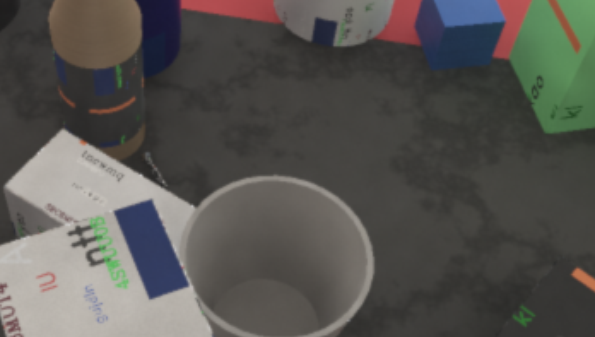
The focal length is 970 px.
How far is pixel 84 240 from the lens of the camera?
342 millimetres

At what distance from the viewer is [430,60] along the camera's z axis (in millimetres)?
640

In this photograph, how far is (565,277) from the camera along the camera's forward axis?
1.682ft

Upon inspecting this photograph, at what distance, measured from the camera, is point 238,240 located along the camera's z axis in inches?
19.75
